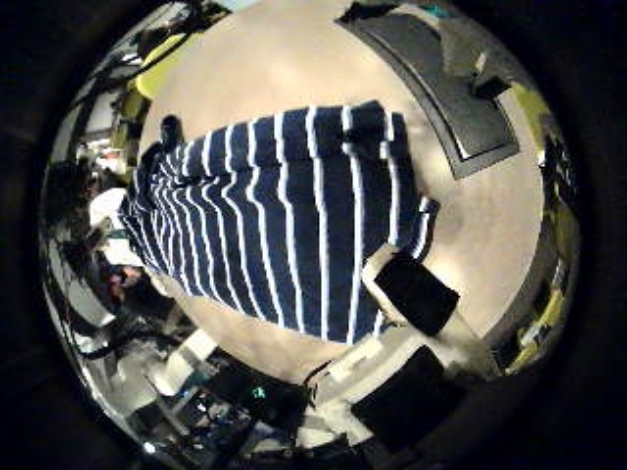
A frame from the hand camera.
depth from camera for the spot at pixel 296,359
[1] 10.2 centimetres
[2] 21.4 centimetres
2
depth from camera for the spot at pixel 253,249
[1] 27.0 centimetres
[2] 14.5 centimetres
2
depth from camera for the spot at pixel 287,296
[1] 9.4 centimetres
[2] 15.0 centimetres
2
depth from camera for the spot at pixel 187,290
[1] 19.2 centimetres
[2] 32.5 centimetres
1
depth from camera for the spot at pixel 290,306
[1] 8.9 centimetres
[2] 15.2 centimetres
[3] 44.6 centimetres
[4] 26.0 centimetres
2
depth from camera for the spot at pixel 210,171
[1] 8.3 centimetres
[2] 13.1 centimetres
2
